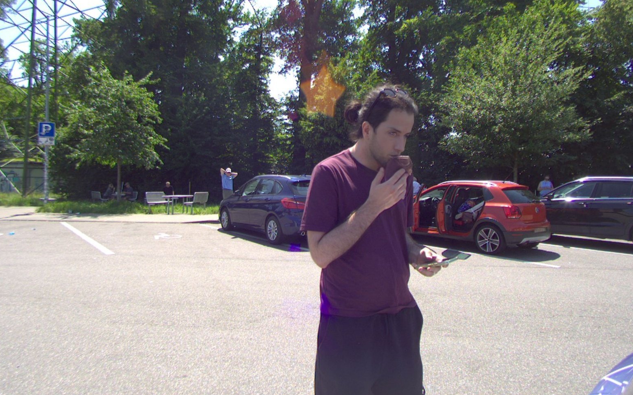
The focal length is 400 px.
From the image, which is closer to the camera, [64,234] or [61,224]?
[64,234]

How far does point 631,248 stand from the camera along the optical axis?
939 cm

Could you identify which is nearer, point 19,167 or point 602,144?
point 602,144

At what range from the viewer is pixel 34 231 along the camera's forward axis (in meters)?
10.7

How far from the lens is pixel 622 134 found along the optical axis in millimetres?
23776

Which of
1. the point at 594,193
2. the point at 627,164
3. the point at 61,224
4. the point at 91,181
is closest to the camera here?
the point at 594,193

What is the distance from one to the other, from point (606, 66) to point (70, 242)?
88.2 feet

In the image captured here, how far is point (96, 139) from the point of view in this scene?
16672mm

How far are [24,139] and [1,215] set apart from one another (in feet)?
68.6

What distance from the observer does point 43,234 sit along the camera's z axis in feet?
33.2

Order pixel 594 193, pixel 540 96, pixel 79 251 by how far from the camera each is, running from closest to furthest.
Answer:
pixel 79 251
pixel 594 193
pixel 540 96

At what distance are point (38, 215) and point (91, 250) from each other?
9.08 metres

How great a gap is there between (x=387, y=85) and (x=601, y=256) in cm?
867

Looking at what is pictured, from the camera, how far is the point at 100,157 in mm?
17319

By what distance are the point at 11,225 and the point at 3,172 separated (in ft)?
104

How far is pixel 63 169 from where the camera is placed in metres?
29.1

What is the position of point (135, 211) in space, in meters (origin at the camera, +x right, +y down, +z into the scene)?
(-7.43, 0.53, 16.16)

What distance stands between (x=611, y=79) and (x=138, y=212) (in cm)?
2427

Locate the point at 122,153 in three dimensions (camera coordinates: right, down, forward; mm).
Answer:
(-8638, -1878, 17401)

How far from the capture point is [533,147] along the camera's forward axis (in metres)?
16.9

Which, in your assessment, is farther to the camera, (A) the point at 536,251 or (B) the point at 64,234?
(B) the point at 64,234

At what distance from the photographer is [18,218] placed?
13.6m

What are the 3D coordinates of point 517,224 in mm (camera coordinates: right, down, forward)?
(3915, 485, 8221)
